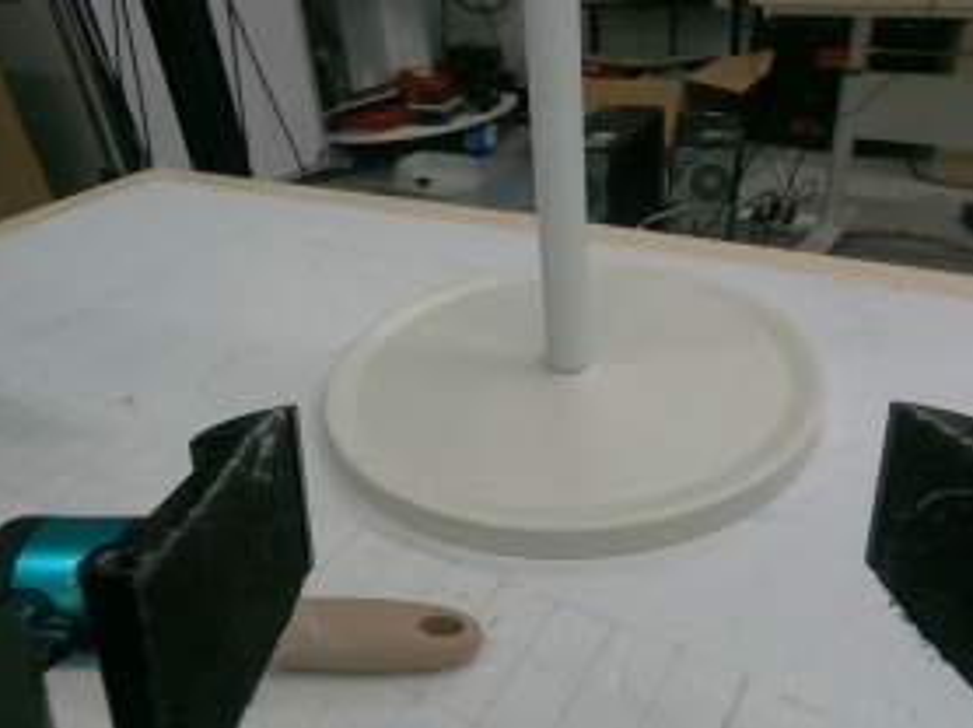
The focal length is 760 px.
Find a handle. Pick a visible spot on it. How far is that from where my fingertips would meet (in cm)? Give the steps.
Where the fingertips would meet: pixel (571, 462), depth ≈ 11.2 cm
Handle: pixel (348, 635), depth ≈ 21.1 cm
Ahead = object depth - fingertip depth = 21.1 - 11.2 = 9.9 cm
Right of the fingertips ≈ -5.4 cm
Down from the fingertips ≈ 5.4 cm
Total distance = √(ahead² + right² + down²) = √(9.9² + (-5.4)² + 5.4²) = 12.5 cm
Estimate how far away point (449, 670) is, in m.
0.215
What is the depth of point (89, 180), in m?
2.171
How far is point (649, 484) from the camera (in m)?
0.257
